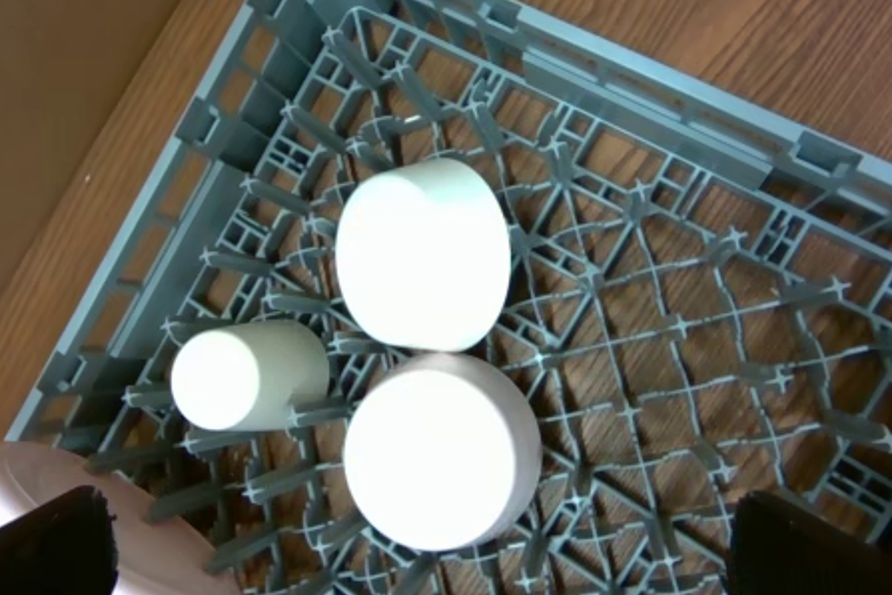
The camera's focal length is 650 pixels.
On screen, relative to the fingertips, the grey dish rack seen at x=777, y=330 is higher.
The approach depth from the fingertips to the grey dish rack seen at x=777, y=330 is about 275 millimeters.
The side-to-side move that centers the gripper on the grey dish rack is 216 millimeters to the right.
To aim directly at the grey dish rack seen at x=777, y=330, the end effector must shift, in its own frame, down.
